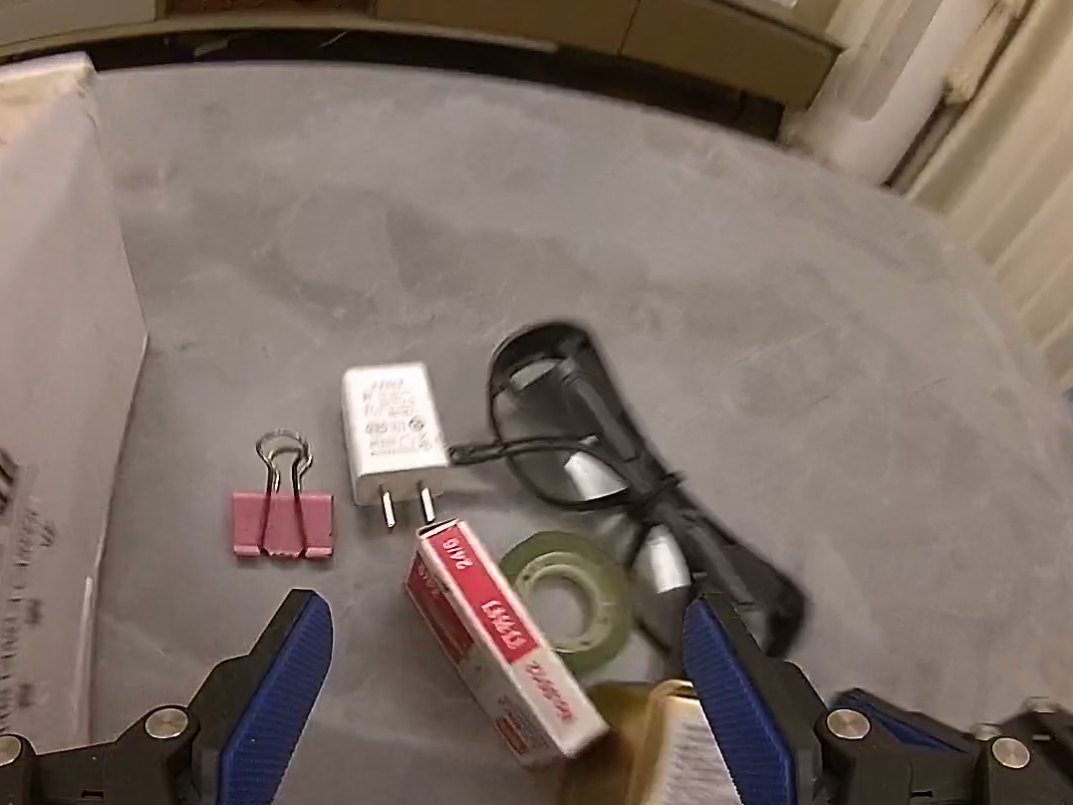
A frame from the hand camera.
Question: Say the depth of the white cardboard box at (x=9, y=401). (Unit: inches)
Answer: The distance between the lens and the white cardboard box at (x=9, y=401) is 4.1 inches.

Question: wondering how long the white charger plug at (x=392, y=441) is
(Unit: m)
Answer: The longest visible dimension of the white charger plug at (x=392, y=441) is 0.047 meters.

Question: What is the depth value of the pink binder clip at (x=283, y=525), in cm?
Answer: Measured from the camera, the pink binder clip at (x=283, y=525) is 18.1 centimeters away.

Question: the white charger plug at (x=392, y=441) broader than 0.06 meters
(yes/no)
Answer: no

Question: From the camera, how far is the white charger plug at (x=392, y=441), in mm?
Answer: The white charger plug at (x=392, y=441) has a depth from the camera of 192 millimeters.

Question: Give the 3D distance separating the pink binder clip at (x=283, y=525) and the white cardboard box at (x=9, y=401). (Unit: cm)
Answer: A string stretched from the pink binder clip at (x=283, y=525) to the white cardboard box at (x=9, y=401) would measure 9.4 centimeters.

